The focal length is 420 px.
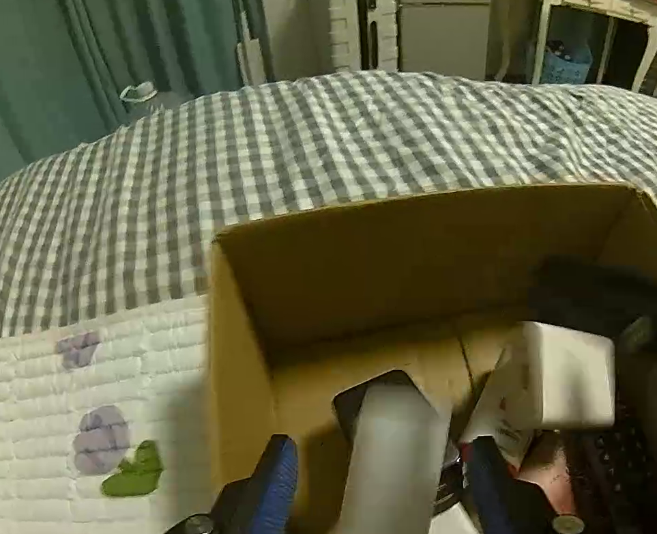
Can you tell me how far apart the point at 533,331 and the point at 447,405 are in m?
0.068

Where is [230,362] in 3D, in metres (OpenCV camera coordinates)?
(-0.038, 0.036, 0.155)

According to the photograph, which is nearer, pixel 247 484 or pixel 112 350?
pixel 247 484

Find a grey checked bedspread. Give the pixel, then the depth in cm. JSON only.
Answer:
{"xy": [295, 144], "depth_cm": 34.9}

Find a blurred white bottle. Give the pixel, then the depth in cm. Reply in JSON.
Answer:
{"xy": [389, 527], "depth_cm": 13.6}

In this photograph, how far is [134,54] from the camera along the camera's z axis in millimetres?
1736

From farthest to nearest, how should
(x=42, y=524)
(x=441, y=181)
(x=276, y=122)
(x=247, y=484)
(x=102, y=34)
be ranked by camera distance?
(x=102, y=34), (x=276, y=122), (x=441, y=181), (x=42, y=524), (x=247, y=484)

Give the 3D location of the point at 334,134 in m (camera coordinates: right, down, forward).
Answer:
(0.003, -0.116, 0.353)

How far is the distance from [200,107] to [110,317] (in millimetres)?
252

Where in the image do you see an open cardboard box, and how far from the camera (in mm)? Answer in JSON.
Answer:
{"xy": [416, 253], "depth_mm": 197}

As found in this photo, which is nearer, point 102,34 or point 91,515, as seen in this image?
point 91,515

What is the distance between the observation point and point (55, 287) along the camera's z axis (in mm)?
293

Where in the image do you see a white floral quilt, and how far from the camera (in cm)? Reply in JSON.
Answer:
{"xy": [54, 453], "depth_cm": 21.6}

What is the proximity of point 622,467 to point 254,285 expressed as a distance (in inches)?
8.28

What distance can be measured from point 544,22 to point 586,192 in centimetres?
180.5

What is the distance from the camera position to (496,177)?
0.315 metres

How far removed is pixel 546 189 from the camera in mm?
172

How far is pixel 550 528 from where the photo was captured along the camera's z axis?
0.062m

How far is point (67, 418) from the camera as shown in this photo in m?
0.229

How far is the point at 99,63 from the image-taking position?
1.673 meters

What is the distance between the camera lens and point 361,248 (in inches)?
7.41
